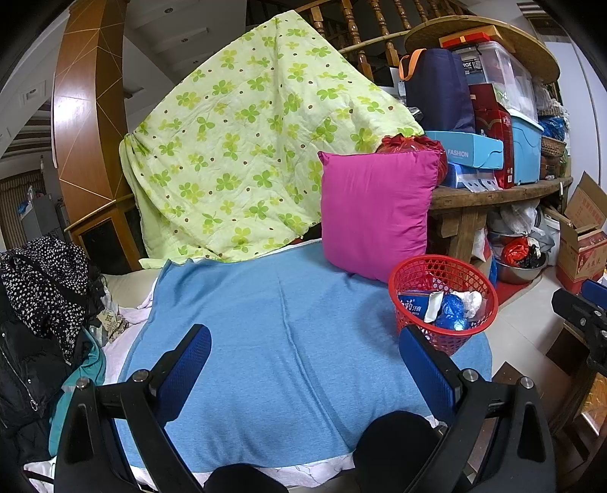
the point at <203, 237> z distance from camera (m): 1.04
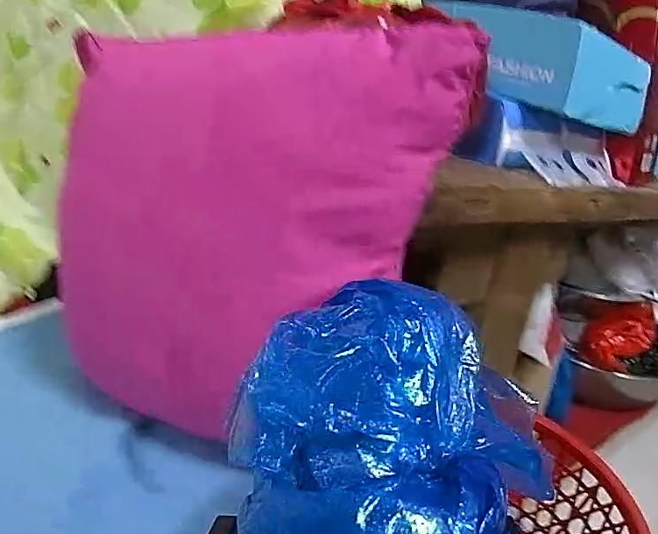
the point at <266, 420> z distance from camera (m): 0.10
